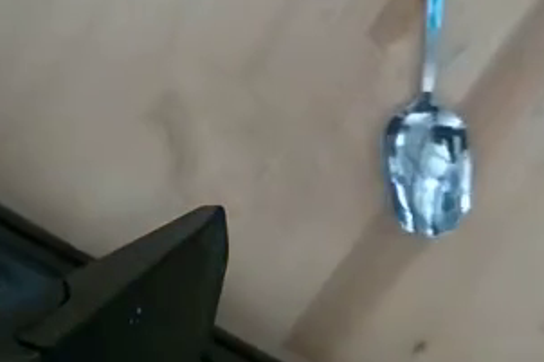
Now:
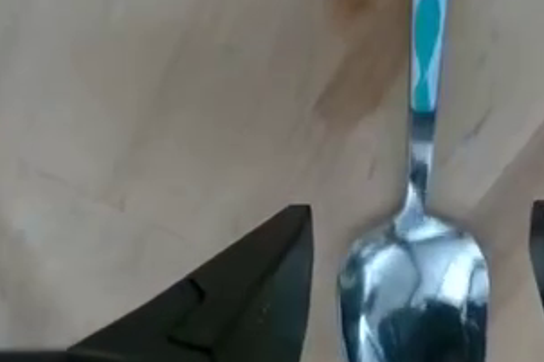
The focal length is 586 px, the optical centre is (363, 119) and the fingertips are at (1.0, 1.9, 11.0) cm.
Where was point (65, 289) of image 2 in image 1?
[209, 142]
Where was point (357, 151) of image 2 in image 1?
[392, 61]
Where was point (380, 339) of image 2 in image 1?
[406, 181]
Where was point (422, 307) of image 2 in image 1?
[430, 161]
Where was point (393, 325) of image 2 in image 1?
[413, 172]
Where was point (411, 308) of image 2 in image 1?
[424, 162]
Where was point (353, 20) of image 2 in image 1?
out of view
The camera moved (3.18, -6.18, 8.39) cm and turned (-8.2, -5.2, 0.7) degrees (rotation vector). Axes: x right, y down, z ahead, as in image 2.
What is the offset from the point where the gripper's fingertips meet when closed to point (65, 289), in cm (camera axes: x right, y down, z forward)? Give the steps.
In image 1: (209, 142)
Lens distortion: small
With the camera's turn undone = (209, 142) rotated by (8.2, 5.2, -0.7) degrees = (264, 60)
Disparity in y = 60 − 289 = -229 px
Pixels from centre = 60 − 119 = -59 px
Depth = (focal length × move down − pixels from centre × move ahead) ÷ disparity = (586 × (-6.18) − (-59) × 8.39) ÷ (-229) = (-3621.48 − (-495.01)) ÷ (-229) = -3126.47 ÷ (-229) = 13.7 cm
Right of the camera = (x − centre x) × depth ÷ focal length = (65 − 363) × 13.7 ÷ 586 = -7.0 cm
Down from the camera = (y − centre y) × depth ÷ focal length = (289 − 119) × 13.7 ÷ 586 = 4.0 cm
From the fingertips = (right, down, depth) − fingertips = (-7.0, 4.0, 13.7) − (1.0, 1.9, 11.0) = (-8.0, 2.1, 2.7) cm
Would closing now pinch that exact spot? no
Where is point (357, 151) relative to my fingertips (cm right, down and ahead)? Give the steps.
In image 1: (392, 61)
Lens distortion: small
With the camera's turn undone = (392, 61) rotated by (8.2, 5.2, -0.7) degrees = (446, -27)
Disparity in y = -27 − 151 = -178 px
Pixels from centre = -27 − 119 = -146 px
Depth = (focal length × move down − pixels from centre × move ahead) ÷ disparity = (586 × (-6.18) − (-146) × 8.39) ÷ (-178) = (-3621.48 − (-1224.94)) ÷ (-178) = -2396.54 ÷ (-178) = 13.5 cm
Right of the camera = (x − centre x) × depth ÷ focal length = (357 − 363) × 13.5 ÷ 586 = -0.1 cm
Down from the camera = (y − centre y) × depth ÷ focal length = (151 − 119) × 13.5 ÷ 586 = 0.7 cm
From the fingertips = (right, down, depth) − fingertips = (-0.1, 0.7, 13.5) − (1.0, 1.9, 11.0) = (-1.1, -1.2, 2.5) cm
Would closing now pinch that exact spot? no
